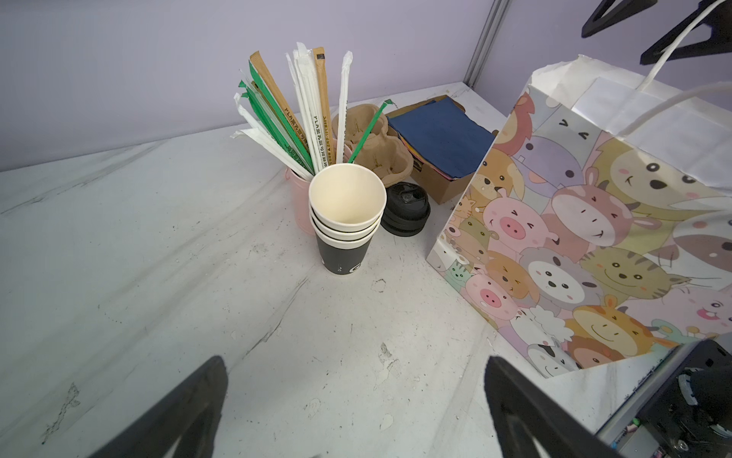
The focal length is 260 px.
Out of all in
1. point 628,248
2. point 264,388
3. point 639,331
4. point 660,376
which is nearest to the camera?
point 628,248

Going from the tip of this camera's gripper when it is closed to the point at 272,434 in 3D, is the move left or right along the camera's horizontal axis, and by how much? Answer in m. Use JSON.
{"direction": "left", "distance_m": 0.094}

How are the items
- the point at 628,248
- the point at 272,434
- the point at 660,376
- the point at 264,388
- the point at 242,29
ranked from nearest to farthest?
the point at 628,248, the point at 272,434, the point at 264,388, the point at 660,376, the point at 242,29

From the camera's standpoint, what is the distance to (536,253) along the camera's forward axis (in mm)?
261

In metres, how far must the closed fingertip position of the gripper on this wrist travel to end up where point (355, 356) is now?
0.254

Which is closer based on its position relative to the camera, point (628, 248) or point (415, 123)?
point (628, 248)

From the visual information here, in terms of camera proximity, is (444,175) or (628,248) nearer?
(628,248)

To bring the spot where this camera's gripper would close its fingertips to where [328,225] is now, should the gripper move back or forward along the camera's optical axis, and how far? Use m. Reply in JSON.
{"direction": "forward", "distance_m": 0.183}

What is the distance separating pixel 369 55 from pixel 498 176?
519mm

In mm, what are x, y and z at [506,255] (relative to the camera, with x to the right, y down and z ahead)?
(166, 32, 290)

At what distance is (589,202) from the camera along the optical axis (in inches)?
7.99

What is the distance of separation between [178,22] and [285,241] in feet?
1.274

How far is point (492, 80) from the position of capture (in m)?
0.786

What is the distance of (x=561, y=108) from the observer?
0.625ft

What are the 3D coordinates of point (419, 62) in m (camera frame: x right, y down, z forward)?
(0.163, -0.421, 0.708)

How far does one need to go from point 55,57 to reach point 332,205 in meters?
0.486

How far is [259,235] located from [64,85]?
15.61 inches

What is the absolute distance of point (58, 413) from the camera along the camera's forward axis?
26.7cm

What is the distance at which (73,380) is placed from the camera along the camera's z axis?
0.284 meters

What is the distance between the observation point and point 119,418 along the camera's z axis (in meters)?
0.270

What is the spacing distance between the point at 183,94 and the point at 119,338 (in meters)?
0.420

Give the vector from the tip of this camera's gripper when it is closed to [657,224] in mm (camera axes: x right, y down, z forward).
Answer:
(206, -51, 83)

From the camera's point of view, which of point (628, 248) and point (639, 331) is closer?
point (628, 248)

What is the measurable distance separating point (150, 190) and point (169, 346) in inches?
10.47

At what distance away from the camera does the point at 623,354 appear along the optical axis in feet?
0.788

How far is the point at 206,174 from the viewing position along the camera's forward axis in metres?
0.475

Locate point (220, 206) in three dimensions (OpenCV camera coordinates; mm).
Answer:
(-237, -30, 437)
